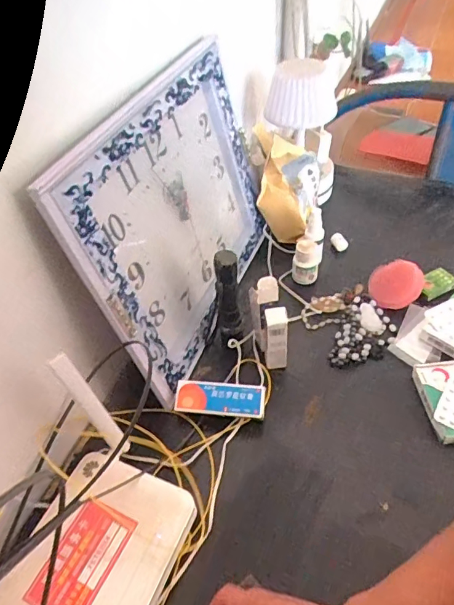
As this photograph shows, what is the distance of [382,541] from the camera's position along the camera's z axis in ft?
1.519

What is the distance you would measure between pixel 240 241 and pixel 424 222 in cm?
37.6

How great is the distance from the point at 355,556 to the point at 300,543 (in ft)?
0.181

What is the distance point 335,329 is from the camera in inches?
25.47

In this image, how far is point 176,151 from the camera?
579mm

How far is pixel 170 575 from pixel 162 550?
0.037m

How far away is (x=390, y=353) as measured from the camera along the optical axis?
24.26 inches

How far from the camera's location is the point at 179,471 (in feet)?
1.692

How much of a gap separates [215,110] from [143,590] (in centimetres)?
57.4

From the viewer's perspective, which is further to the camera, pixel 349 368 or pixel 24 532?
pixel 349 368

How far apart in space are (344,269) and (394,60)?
4.108 ft

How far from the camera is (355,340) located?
2.040 feet

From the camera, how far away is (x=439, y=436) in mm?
535

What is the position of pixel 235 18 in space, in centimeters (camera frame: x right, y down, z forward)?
(1.8, -61.4, 100.1)

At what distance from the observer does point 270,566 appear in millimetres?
463

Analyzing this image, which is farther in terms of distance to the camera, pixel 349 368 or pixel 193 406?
pixel 349 368

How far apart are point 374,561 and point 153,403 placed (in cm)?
30.0

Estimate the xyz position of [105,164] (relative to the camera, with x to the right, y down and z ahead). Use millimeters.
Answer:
(-117, -133, 446)

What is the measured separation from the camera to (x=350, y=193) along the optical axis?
94.3 cm

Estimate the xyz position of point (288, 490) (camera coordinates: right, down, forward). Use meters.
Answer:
(0.068, 0.206, 0.506)

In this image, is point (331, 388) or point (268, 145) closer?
point (331, 388)

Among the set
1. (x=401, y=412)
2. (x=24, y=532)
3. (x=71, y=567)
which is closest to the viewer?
(x=71, y=567)

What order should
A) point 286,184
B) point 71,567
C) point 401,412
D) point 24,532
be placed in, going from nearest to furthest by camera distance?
point 71,567, point 24,532, point 401,412, point 286,184
